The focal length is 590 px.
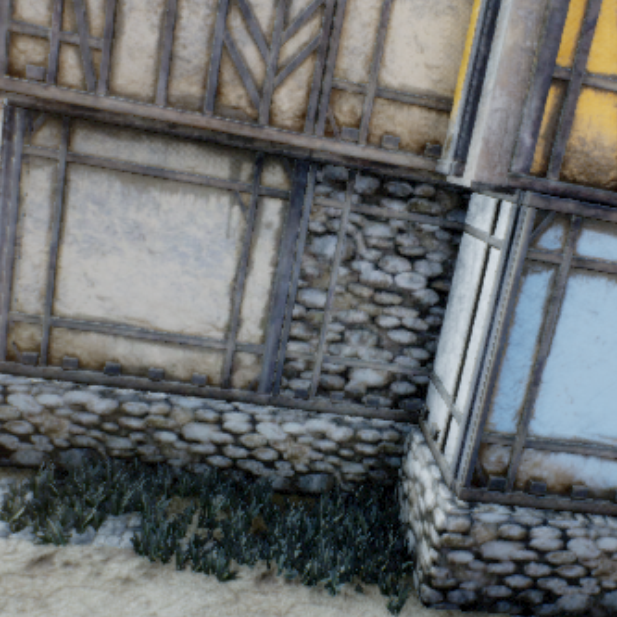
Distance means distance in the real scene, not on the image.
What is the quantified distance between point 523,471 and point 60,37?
595 centimetres

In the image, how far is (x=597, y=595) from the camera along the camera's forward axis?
5862mm

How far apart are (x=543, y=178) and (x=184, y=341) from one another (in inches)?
165

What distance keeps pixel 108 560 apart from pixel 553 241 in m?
5.01

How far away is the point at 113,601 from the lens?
5.41 meters

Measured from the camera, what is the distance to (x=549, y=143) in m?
4.96

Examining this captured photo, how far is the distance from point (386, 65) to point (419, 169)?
1061mm

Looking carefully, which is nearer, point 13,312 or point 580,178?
point 580,178

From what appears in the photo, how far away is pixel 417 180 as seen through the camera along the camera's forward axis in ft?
21.1

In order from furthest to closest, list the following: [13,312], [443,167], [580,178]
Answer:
[13,312] > [443,167] > [580,178]

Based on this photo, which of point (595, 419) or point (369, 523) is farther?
point (369, 523)

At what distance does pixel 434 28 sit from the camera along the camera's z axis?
5483 millimetres

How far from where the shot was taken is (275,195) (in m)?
6.44

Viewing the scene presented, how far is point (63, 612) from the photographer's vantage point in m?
5.23

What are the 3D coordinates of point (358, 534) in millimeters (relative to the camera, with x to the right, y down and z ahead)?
(565, 2366, 6479)

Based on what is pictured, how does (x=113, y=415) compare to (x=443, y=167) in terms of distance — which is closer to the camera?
(x=443, y=167)

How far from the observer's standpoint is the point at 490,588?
5776 millimetres

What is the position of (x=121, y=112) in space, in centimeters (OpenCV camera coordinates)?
(-173, -186, 558)

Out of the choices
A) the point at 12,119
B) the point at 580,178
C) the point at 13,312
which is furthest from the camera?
the point at 13,312

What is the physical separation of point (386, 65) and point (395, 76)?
14cm

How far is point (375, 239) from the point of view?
6648mm

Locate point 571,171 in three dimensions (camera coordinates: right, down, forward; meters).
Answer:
(2.37, -1.24, 5.04)

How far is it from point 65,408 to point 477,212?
498 centimetres
